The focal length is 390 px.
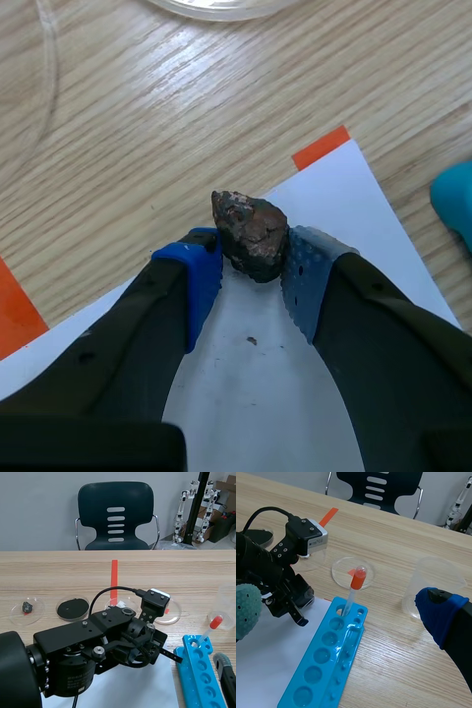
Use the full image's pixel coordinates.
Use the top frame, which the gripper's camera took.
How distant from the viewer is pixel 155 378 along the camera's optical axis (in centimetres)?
9.6

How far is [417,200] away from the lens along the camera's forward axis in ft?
0.418

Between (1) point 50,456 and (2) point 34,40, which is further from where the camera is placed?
(2) point 34,40

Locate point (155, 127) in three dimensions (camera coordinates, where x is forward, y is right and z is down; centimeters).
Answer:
(12.3, -2.6, -3.5)

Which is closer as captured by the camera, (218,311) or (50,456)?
(50,456)

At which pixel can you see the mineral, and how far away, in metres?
(251,234), 0.128 metres

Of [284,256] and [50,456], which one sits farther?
[284,256]

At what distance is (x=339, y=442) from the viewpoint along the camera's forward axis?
12.9 cm

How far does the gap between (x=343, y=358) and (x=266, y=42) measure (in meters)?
0.099

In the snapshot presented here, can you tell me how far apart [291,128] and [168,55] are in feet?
0.148

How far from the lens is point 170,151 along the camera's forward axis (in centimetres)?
12.3

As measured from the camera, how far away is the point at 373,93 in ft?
0.412

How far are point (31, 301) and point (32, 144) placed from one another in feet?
0.166

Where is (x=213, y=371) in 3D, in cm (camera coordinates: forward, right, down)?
(12.6, -0.8, 4.4)

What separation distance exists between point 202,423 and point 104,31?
0.428 ft

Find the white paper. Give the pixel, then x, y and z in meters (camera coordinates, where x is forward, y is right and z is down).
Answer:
[247, 397], at (0.127, 0.004, 0.053)

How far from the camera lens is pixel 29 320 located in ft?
0.403

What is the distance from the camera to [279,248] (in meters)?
0.129

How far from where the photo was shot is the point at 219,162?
0.124 metres
